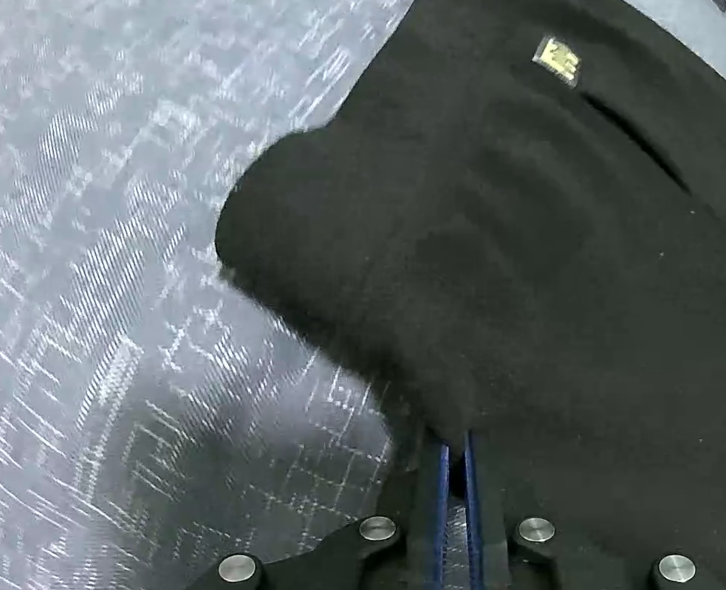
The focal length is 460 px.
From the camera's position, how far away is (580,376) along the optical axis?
14.7cm

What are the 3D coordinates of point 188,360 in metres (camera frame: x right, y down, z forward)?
(-0.051, 0.018, 0.125)

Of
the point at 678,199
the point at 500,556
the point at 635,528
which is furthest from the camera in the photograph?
the point at 678,199

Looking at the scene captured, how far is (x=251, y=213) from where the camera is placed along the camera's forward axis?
124 millimetres

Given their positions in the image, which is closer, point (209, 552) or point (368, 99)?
point (209, 552)

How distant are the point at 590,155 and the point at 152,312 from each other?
0.181 meters

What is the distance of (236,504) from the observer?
115 mm

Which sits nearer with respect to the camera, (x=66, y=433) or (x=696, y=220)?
(x=66, y=433)

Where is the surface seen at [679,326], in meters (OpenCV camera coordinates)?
(0.143, 0.013, 0.173)

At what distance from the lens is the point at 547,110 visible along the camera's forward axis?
7.03 inches

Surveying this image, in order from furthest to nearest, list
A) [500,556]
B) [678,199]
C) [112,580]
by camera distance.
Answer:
[678,199] > [112,580] > [500,556]

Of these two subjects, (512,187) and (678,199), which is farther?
(678,199)

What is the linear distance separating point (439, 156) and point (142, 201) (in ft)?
0.339

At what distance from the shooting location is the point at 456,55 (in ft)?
0.607

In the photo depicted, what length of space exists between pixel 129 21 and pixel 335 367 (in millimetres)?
178

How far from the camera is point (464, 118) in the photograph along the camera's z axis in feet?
0.555

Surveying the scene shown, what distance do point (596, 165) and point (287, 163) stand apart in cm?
13.2

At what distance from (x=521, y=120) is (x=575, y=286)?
0.242 ft

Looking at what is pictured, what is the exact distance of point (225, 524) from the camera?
112 mm

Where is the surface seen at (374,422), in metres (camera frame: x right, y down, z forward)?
(0.003, 0.038, 0.133)

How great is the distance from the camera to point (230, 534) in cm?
11.1

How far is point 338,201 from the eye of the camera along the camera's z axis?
0.132m

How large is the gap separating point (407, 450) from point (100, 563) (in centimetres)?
10.1
